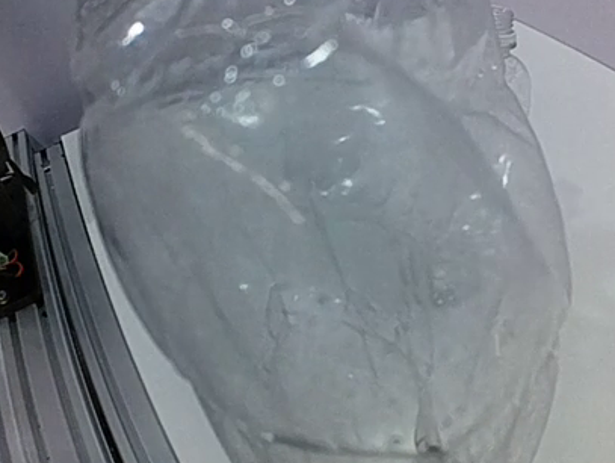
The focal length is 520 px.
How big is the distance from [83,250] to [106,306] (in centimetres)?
7.7

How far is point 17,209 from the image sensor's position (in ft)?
1.519

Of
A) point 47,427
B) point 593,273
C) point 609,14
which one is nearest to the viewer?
point 47,427

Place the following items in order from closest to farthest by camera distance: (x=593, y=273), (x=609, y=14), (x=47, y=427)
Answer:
(x=47, y=427), (x=593, y=273), (x=609, y=14)

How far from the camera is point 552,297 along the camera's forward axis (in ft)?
1.189

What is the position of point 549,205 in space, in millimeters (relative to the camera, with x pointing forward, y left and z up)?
(433, -217, 23)

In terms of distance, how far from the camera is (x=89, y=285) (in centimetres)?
43.1

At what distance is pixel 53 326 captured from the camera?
396 millimetres

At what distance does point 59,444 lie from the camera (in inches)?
12.59

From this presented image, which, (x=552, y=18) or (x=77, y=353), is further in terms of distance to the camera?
(x=552, y=18)

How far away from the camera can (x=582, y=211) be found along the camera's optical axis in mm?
425

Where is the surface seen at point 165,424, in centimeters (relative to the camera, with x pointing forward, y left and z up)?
(33.5, 9.9, -13.3)

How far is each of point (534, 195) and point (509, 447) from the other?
0.237m

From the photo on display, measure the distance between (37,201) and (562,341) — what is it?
1.724ft

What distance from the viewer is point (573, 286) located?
37.0 cm

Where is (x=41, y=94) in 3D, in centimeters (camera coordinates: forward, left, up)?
(60.9, 35.2, 17.5)

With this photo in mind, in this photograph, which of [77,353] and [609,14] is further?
[609,14]

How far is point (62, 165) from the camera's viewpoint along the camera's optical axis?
0.566m

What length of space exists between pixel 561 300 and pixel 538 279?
0.080 feet

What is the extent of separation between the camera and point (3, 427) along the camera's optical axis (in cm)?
32.7

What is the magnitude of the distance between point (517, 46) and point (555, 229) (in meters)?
0.358

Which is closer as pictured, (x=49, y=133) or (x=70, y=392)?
(x=70, y=392)
